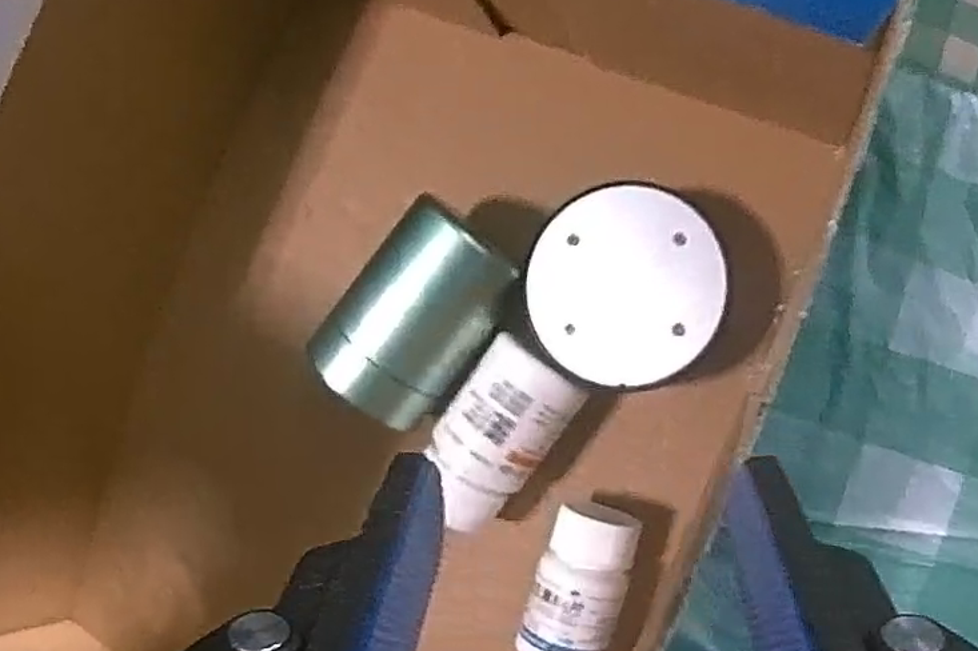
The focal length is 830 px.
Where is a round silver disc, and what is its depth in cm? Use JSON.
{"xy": [627, 287], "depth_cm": 23.1}
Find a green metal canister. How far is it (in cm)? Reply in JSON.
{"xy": [404, 324], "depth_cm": 23.2}
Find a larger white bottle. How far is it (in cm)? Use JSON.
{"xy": [505, 431], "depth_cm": 23.2}
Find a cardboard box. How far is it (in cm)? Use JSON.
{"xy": [191, 158], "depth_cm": 28.4}
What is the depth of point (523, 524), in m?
0.26
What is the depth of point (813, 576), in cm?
8.8
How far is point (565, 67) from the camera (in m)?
0.28
